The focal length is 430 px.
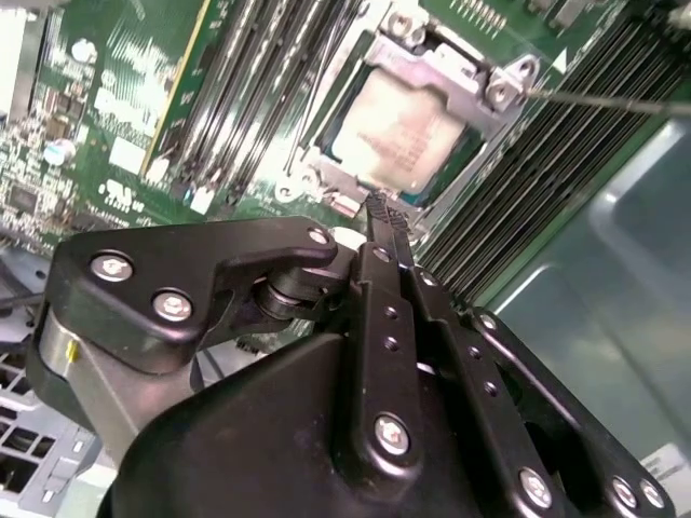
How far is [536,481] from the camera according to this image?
65 mm

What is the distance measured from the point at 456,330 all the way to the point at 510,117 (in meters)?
0.111

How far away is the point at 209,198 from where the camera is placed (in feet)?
0.579

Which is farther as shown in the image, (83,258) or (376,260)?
(376,260)

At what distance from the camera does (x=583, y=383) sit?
15.5 cm

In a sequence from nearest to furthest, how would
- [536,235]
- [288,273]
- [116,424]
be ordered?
[116,424] < [288,273] < [536,235]

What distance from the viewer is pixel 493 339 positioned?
11.1 centimetres

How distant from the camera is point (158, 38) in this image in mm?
160

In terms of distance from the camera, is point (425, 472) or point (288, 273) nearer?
point (425, 472)

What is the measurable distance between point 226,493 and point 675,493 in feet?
0.420

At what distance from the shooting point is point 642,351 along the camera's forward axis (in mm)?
141

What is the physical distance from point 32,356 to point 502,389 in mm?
89

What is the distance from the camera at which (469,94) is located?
0.511 feet

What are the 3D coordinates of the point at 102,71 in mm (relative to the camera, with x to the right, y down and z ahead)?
(-95, -73, 166)

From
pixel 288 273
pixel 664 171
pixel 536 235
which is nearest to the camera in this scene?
pixel 288 273

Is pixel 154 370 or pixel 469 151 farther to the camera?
pixel 469 151

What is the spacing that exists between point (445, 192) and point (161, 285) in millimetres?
141

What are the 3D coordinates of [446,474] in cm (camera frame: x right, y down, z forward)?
(1.7, 3.6, 7.0)

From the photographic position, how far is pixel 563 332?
0.572 feet

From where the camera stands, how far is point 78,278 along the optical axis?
0.066m

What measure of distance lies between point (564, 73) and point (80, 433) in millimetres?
280

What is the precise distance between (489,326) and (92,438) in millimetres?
213

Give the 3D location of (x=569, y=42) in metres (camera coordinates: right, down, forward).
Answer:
(0.085, -0.080, 0.159)
